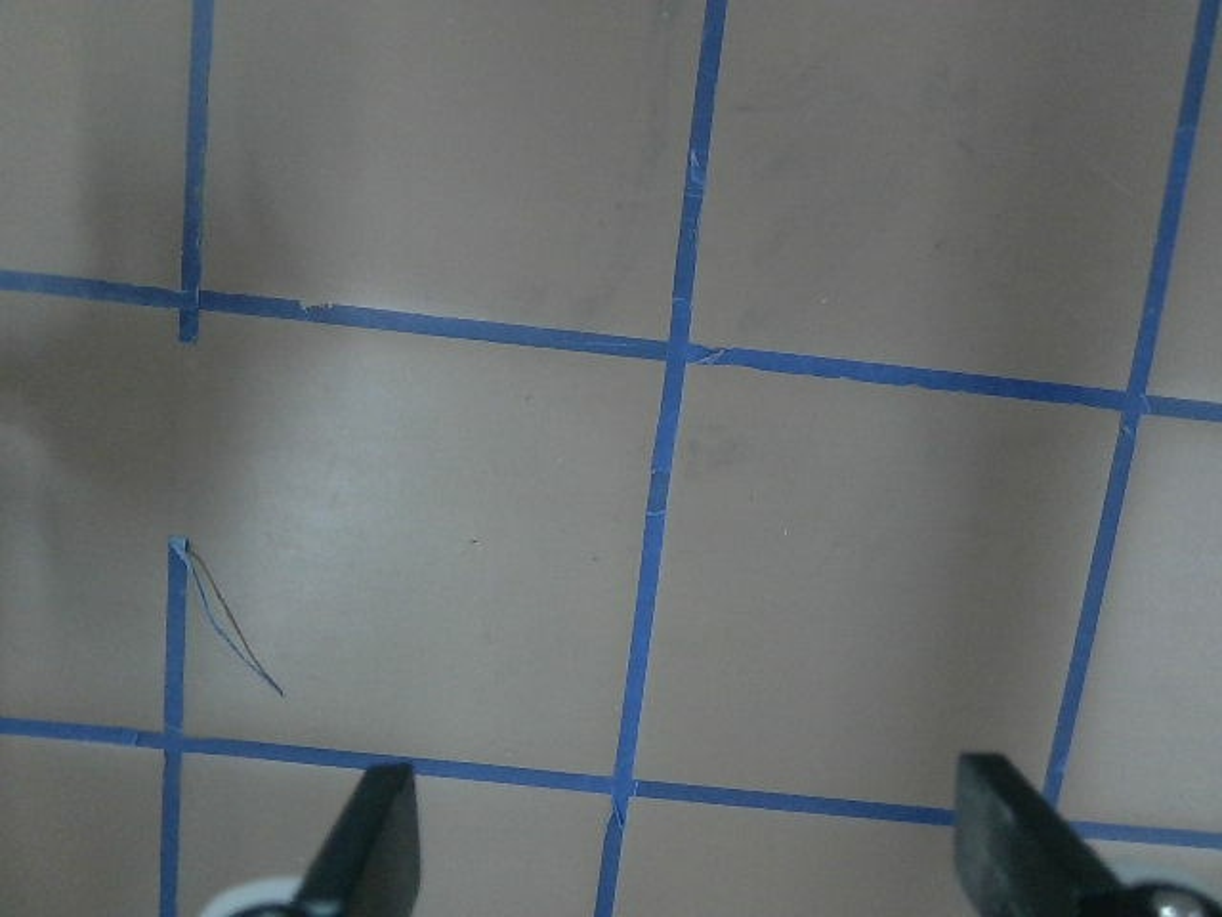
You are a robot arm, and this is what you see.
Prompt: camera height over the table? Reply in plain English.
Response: It's 0.453 meters up.

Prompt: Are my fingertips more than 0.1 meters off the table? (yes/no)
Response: yes

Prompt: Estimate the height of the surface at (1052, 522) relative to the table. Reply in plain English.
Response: It's 0.000 meters up.

